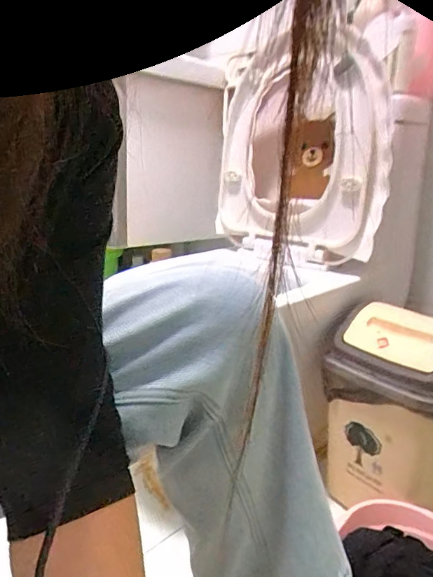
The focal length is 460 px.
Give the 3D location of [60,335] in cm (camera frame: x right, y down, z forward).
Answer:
(-10.3, 3.1, 30.6)

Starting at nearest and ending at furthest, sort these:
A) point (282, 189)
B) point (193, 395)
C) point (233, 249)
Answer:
point (193, 395) < point (282, 189) < point (233, 249)

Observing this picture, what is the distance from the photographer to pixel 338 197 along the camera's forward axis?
0.860m

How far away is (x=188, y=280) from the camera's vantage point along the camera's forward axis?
427 millimetres

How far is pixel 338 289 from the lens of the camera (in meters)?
0.899

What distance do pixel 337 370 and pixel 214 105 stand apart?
88.3cm

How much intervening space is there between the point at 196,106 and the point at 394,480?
1.095 metres

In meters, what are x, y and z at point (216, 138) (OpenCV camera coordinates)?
(-0.001, -0.428, 1.328)

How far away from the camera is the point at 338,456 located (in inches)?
32.29

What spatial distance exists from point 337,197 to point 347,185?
3.0 cm

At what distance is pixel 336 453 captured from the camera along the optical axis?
82.4 cm

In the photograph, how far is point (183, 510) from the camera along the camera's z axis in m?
0.491

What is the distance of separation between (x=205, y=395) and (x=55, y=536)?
171 millimetres

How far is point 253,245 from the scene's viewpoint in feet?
3.366

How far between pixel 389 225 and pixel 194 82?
0.702 metres

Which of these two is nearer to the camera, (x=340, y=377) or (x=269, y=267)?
(x=340, y=377)

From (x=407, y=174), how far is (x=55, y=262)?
0.947 meters

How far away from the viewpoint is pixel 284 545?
0.469 metres

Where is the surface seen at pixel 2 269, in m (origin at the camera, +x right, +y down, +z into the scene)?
(-0.144, -0.013, 0.312)

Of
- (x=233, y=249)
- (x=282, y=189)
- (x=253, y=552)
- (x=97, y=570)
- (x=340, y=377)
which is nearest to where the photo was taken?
(x=97, y=570)

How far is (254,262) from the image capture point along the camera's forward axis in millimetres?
1027

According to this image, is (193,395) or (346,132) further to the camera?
(346,132)
